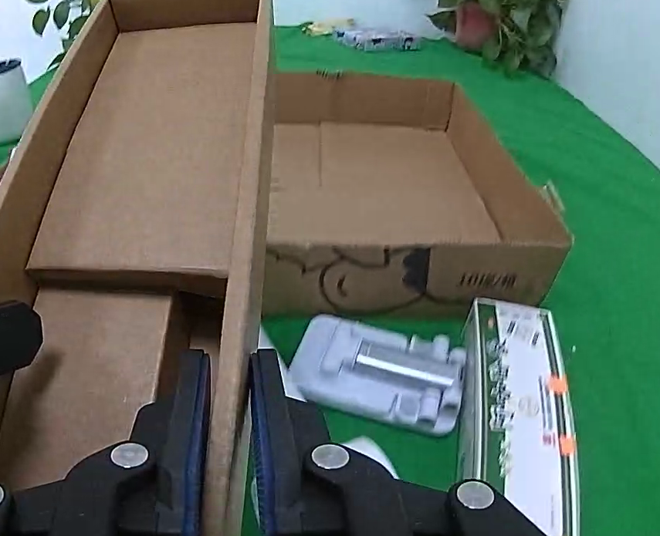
1. Of the long brown cardboard box seen at 154,167 and point 519,441, which is a longer way from the camera? If something is missing from the image, reply "unknown".
Point 519,441 is more distant.
